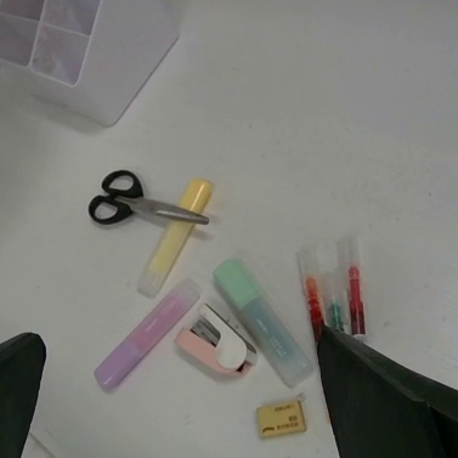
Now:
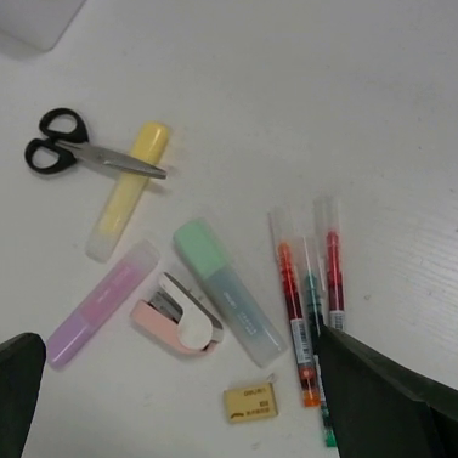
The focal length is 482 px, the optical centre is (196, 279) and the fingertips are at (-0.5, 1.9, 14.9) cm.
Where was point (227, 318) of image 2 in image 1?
[260, 343]
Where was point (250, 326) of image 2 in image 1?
[281, 349]
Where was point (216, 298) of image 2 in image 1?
[250, 325]
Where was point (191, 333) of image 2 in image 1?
[227, 355]
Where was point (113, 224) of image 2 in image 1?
[161, 264]
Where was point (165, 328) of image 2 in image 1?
[205, 351]
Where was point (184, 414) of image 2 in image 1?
[220, 431]
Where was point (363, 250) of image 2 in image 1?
[382, 283]
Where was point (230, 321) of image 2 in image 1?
[263, 346]
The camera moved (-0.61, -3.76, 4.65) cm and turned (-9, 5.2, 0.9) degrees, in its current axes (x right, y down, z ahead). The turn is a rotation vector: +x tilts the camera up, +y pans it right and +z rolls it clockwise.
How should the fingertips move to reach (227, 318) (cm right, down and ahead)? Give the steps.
Same point in image 1: (260, 343)
Lens distortion: small
Without the rotation = (260, 343) rotated by (9, -5.2, -0.9) degrees = (216, 266)
Disparity in y = 266 - 318 = -52 px
Pixels from centre = 266 - 279 = -13 px
Depth = (focal length * move down - pixels from centre * move ahead) / disparity = (482 * (-3.76) - (-13) * 4.65) / (-52) = (-1812.32 - (-60.45)) / (-52) = -1751.87 / (-52) = 33.7 cm
Right of the camera = (x - centre x) * depth / focal length = (227 - 196) * 33.7 / 482 = 2.2 cm
Down from the camera = (y - centre y) * depth / focal length = (318 - 279) * 33.7 / 482 = 2.7 cm
Offset = (right, down, depth) - fingertips = (2.2, 2.7, 33.7) - (-0.5, 1.9, 14.9) = (2.7, 0.8, 18.8) cm
If I closed now, would that point be between the fingertips? no
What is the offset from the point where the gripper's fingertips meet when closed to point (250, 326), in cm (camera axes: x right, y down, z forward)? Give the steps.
Same point in image 1: (281, 349)
Lens distortion: small
Without the rotation = (281, 349) rotated by (9, -5.2, -0.9) degrees = (236, 271)
Disparity in y = 271 - 326 = -55 px
Pixels from centre = 271 - 279 = -8 px
Depth = (focal length * move down - pixels from centre * move ahead) / disparity = (482 * (-3.76) - (-8) * 4.65) / (-55) = (-1812.32 - (-37.2)) / (-55) = -1775.12 / (-55) = 32.3 cm
Right of the camera = (x - centre x) * depth / focal length = (250 - 196) * 32.3 / 482 = 3.6 cm
Down from the camera = (y - centre y) * depth / focal length = (326 - 279) * 32.3 / 482 = 3.1 cm
Offset = (right, down, depth) - fingertips = (3.6, 3.1, 32.3) - (-0.5, 1.9, 14.9) = (4.1, 1.2, 17.4) cm
If I closed now, would that point be between the fingertips? no
